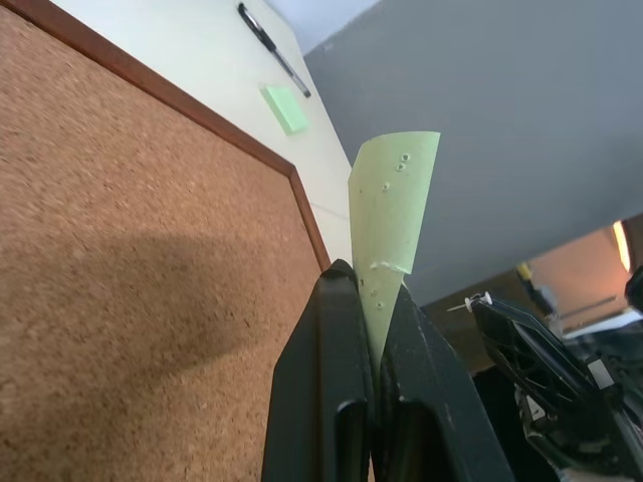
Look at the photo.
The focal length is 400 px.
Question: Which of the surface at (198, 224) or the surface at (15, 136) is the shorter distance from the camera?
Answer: The surface at (15, 136)

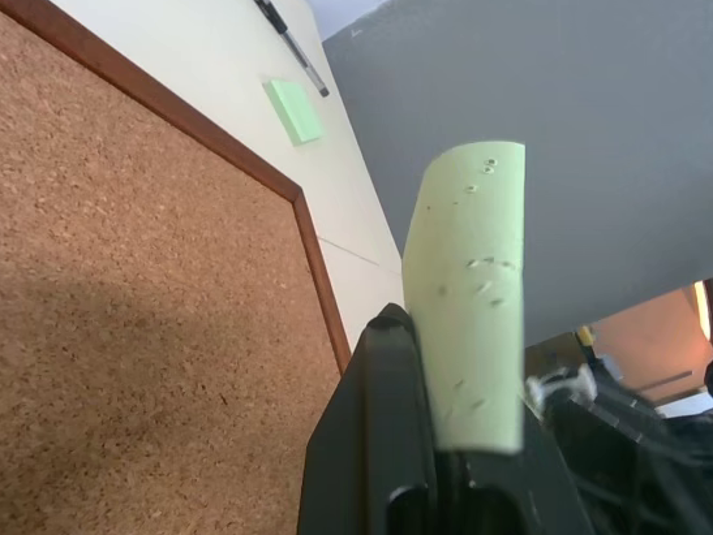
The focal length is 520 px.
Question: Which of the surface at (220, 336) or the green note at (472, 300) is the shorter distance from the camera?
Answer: The green note at (472, 300)

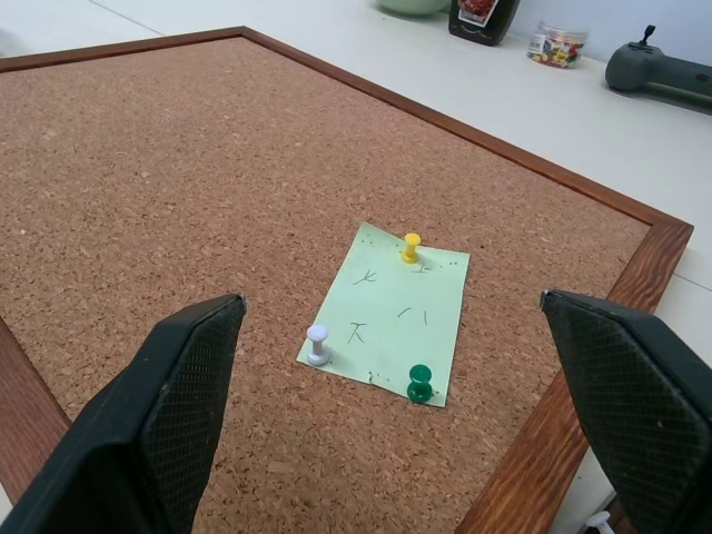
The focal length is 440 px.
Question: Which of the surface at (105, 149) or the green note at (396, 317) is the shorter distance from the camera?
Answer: The green note at (396, 317)

